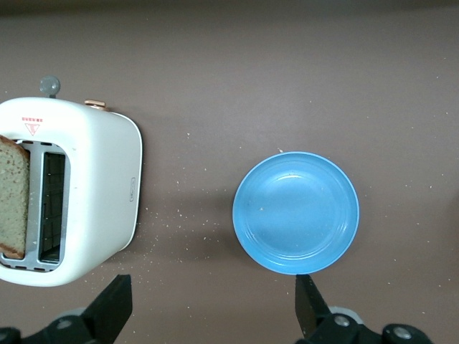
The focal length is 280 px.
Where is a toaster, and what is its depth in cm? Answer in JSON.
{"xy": [83, 147], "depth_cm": 30.8}
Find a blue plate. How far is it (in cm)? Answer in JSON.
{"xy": [295, 207], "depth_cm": 45.5}
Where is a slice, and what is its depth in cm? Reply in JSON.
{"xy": [15, 158], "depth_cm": 30.1}
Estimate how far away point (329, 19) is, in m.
0.439
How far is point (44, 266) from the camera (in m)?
0.322
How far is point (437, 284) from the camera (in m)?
0.460
